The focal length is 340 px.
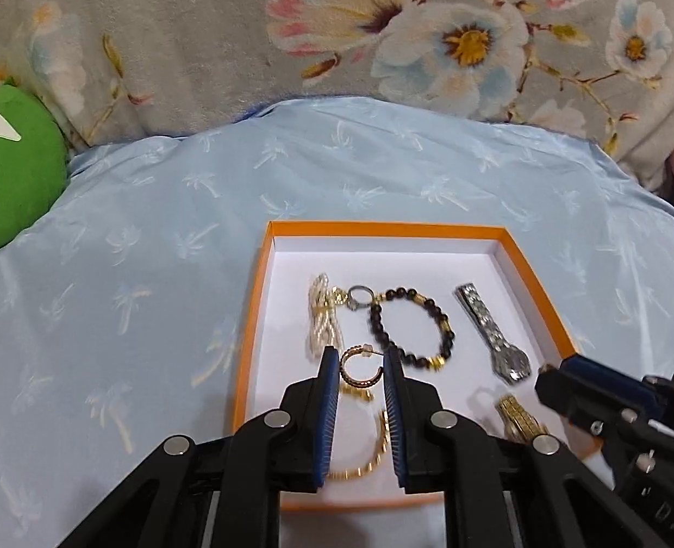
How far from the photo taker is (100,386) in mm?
178

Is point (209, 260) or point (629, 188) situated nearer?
point (209, 260)

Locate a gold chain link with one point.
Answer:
(518,416)

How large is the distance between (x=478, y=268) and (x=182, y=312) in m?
0.245

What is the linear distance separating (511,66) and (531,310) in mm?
362

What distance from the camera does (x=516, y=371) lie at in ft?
0.636

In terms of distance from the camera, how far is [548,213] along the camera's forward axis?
328 mm

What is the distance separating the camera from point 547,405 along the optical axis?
11.8cm

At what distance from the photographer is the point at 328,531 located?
131 millimetres

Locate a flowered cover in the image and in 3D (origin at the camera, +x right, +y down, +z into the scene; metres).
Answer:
(360,13), at (0.022, -0.312, 0.313)

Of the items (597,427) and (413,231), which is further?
(413,231)

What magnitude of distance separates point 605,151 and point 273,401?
0.654 metres

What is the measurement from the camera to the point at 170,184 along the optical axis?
1.087 ft

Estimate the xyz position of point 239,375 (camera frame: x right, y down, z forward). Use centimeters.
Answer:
(-5.1, 5.3, 16.5)

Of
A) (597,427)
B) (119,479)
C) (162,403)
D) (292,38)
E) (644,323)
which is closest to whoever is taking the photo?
(597,427)

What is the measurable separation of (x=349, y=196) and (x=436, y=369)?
20.3 cm

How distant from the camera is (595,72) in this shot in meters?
0.330

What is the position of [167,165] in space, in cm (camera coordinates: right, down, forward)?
(-20.8, -12.9, 35.4)

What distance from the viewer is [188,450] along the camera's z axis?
6.8cm
